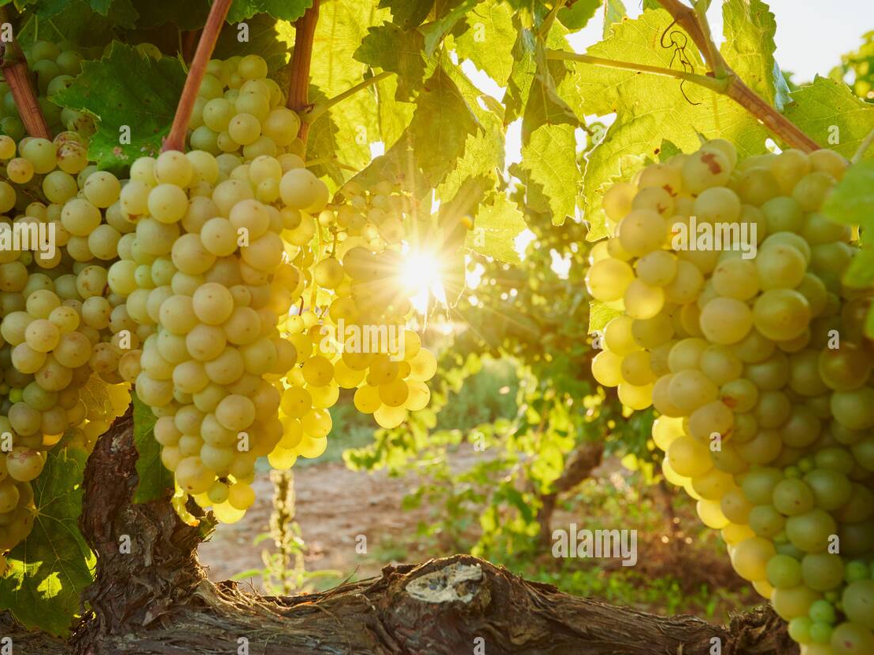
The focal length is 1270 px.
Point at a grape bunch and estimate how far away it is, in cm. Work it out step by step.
Pixel: (217, 280)
Edge pixels: (201, 505), (233, 60)
Apparent size = sqrt((233 - 201)^2 + (505 - 60)^2) = 446 px
Real size: about 18.6 cm
Depth = focal length * real size / apparent size = 1270 * 18.6 / 446 = 53.0 cm
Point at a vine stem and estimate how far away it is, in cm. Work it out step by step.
Pixel: (638, 67)
Edge pixels: (546, 52), (723, 85)
Apparent size = sqrt((723 - 546)^2 + (85 - 52)^2) = 180 px
Real size: about 8.1 cm
Depth = focal length * real size / apparent size = 1270 * 8.1 / 180 = 57.1 cm
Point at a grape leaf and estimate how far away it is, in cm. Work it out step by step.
Pixel: (649, 109)
Edge pixels: (535, 176), (702, 68)
Apparent size = sqrt((702 - 535)^2 + (176 - 68)^2) = 199 px
Real size: about 10.2 cm
Depth = focal length * real size / apparent size = 1270 * 10.2 / 199 = 65.1 cm
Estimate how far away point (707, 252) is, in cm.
49.3
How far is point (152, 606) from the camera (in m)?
0.629
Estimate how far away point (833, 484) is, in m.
0.476
